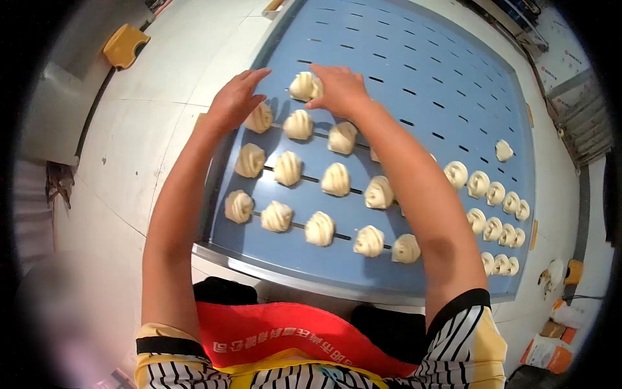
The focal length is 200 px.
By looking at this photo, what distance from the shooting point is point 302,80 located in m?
0.37

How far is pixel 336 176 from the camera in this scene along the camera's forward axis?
350 mm

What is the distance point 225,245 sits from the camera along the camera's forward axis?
384 millimetres

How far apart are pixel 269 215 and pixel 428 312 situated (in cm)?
29.2

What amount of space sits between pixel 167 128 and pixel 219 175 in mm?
565

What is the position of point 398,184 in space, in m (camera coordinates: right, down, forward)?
(0.102, -0.015, 0.236)

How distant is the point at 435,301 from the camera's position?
0.17 m

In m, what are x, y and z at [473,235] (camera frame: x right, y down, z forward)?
(0.177, 0.045, 0.173)

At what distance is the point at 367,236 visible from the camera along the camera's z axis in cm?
35.5

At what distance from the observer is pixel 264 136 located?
1.330 feet

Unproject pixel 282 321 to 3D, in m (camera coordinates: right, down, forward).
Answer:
(-0.067, 0.241, 0.328)

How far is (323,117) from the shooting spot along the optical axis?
41.1 cm

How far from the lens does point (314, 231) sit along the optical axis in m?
0.35

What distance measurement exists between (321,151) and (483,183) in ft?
1.34

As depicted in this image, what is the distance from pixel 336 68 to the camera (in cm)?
29.6
